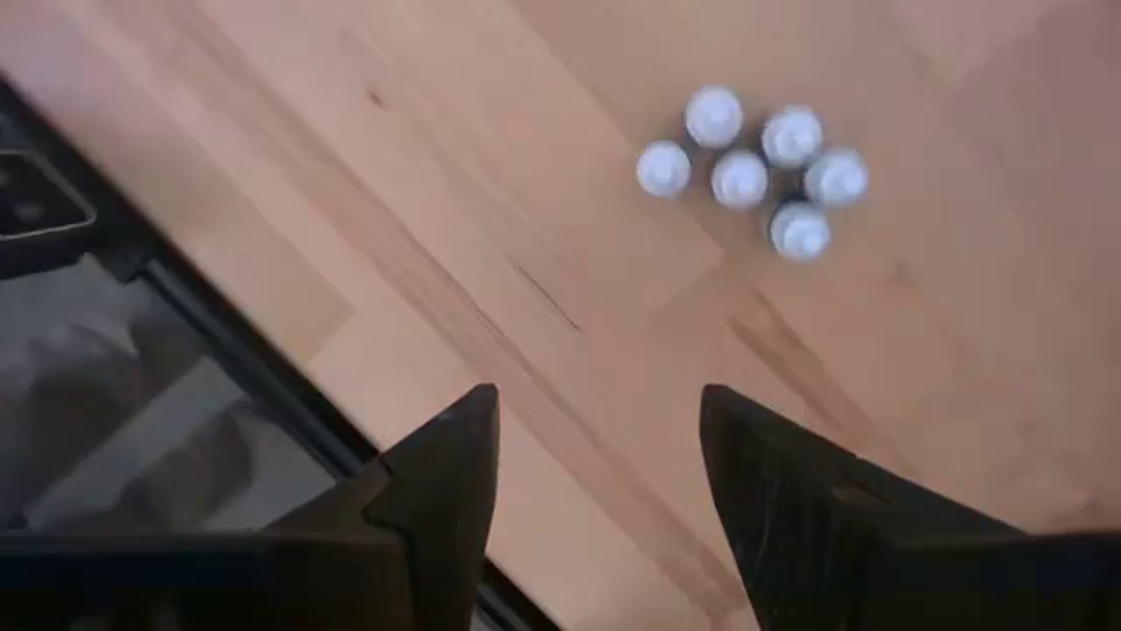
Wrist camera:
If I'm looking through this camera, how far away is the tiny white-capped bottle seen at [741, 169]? 17.7 cm.
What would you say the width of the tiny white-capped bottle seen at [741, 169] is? 1.7 cm.
